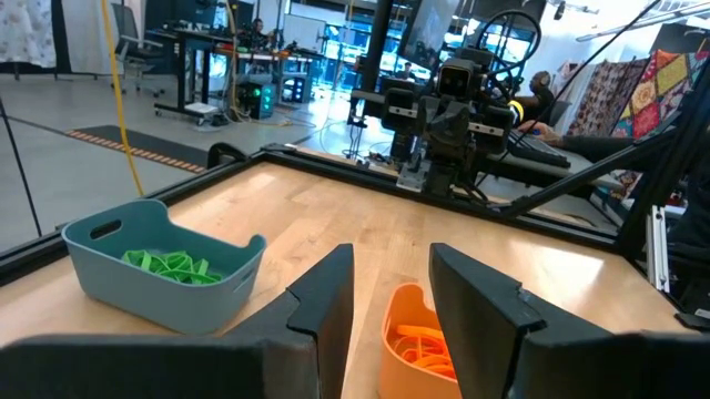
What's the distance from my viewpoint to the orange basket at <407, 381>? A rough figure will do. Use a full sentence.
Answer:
The camera's distance to the orange basket at <407, 381> comes out to 9 in.
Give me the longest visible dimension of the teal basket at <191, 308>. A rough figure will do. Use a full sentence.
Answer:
The overall length of the teal basket at <191, 308> works out to 6 in.
